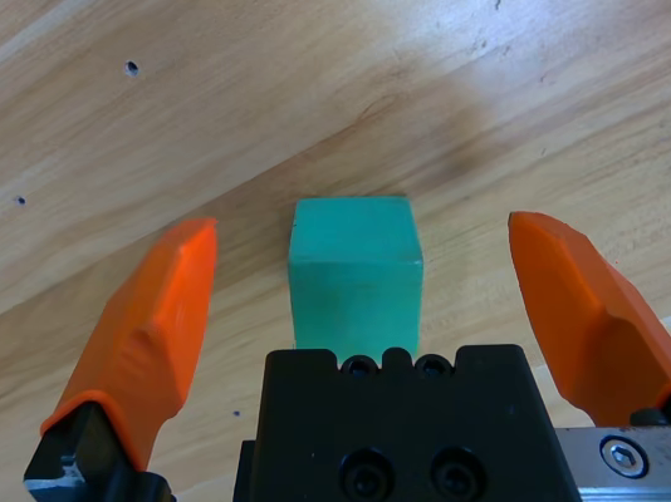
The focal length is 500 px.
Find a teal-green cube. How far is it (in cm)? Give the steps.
Location: (354, 247)
Edges: (289, 279), (422, 279)
Size in pixels = 422 − 289 = 133 px
Real size ≈ 4.0 cm
Depth = focal length × real size ÷ size in pixels = 500 × 4.0 ÷ 133 = 15.0 cm
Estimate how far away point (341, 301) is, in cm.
15.2
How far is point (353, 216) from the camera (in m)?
0.168
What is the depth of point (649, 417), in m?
0.078
